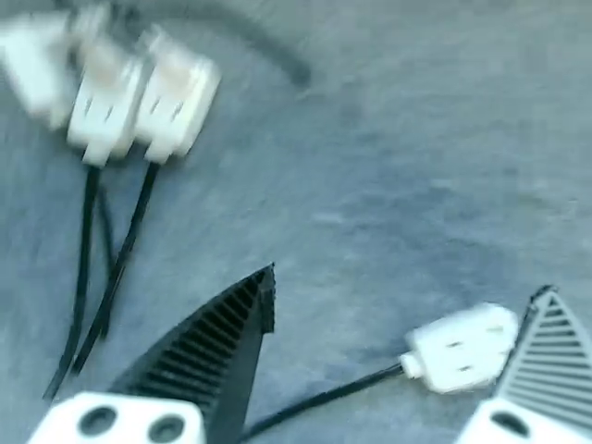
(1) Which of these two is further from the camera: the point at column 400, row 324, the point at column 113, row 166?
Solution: point at column 113, row 166
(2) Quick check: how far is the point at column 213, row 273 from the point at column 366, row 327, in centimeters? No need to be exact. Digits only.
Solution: 9
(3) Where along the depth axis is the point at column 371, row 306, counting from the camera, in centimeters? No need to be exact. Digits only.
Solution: 23
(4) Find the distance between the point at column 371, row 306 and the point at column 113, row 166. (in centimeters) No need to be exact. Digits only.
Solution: 18
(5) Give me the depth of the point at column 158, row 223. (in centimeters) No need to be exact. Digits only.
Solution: 26
